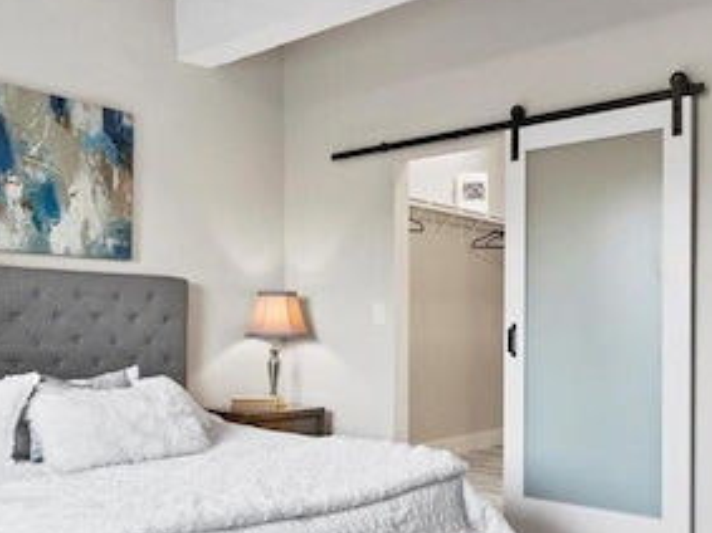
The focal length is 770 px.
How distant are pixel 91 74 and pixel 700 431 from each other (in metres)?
3.39

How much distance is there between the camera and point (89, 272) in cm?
401

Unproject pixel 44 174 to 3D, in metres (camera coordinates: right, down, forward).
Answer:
(-1.47, -0.42, 3.92)

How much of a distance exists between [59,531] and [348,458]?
1140mm

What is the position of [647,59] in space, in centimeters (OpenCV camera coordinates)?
(129, -90, 344)

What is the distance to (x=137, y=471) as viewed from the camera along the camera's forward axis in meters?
2.67

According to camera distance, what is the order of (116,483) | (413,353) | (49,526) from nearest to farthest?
(49,526) → (116,483) → (413,353)

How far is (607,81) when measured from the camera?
3559 mm

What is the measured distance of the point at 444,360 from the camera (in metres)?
6.09

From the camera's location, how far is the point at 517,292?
380 centimetres

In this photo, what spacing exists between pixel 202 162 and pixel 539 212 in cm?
198

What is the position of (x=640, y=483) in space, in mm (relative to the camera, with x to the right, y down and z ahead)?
(1277, 975, 3285)

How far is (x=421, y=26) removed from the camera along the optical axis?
439 cm

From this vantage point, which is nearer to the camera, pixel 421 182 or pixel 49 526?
pixel 49 526

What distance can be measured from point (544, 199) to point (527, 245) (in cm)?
23

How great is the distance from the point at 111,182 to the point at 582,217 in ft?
7.78

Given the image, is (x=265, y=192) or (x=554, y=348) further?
(x=265, y=192)

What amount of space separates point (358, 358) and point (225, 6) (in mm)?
1994

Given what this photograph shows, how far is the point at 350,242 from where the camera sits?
4640 mm

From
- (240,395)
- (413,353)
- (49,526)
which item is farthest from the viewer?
(413,353)

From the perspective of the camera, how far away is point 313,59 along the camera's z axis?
498 cm

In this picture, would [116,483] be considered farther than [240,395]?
No

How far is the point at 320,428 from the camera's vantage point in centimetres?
447
